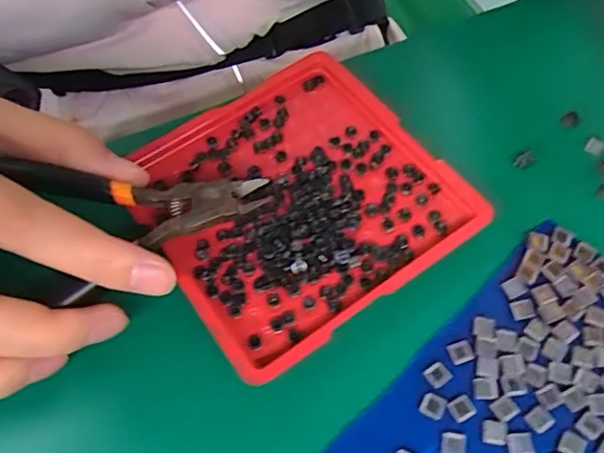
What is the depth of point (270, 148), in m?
0.209
